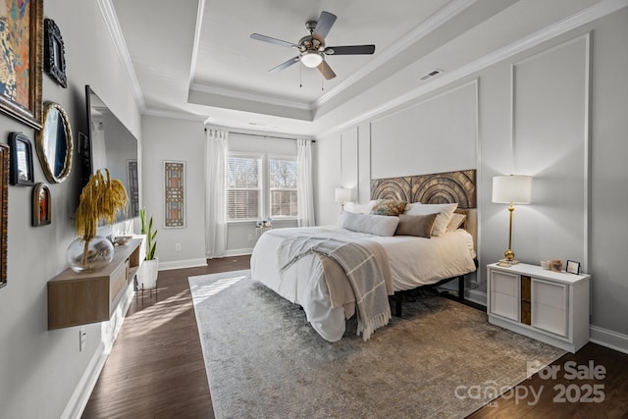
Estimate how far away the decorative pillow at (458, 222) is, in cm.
350.7
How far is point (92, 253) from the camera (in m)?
1.530
